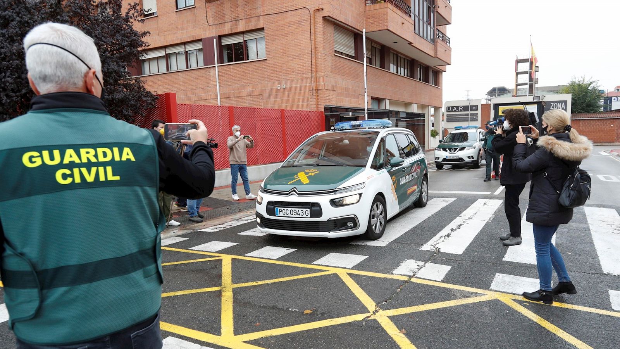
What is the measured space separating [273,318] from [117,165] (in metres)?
2.53

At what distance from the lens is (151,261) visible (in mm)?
1566

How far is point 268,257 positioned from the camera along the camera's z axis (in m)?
5.40

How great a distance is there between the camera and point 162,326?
136 inches

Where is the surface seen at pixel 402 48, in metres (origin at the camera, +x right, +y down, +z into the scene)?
(5.56, -7.57, 23.47)

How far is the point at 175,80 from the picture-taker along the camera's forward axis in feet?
67.6

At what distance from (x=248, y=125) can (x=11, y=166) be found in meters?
12.7

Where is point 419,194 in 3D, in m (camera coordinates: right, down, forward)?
(2.33, 0.43, 8.34)

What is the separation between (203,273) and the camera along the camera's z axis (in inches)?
191

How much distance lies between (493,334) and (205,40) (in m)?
18.7

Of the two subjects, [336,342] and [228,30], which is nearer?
[336,342]

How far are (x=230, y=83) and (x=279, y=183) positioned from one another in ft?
45.8

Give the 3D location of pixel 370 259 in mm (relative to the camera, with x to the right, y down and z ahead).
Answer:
(802, 1120, 5160)

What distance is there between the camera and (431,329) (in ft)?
10.7

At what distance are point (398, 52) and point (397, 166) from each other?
1945cm

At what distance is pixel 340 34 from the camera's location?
18.0m

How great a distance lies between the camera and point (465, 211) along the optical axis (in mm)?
8195

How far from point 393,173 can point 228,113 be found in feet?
25.6

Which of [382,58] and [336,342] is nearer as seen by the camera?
[336,342]

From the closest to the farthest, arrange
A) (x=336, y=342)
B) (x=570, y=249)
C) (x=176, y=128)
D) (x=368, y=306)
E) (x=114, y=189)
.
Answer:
(x=114, y=189), (x=176, y=128), (x=336, y=342), (x=368, y=306), (x=570, y=249)

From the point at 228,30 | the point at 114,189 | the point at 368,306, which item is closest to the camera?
the point at 114,189

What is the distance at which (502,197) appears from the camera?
970 cm

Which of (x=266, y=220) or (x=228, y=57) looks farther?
(x=228, y=57)
